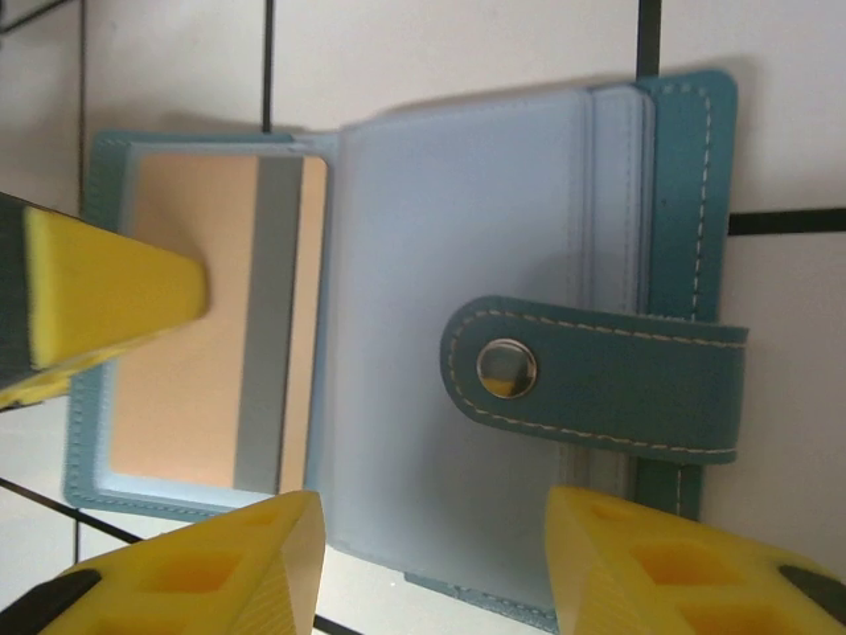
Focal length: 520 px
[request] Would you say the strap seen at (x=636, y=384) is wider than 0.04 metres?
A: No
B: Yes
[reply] A
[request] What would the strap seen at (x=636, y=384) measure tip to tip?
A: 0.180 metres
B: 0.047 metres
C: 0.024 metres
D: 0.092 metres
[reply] B
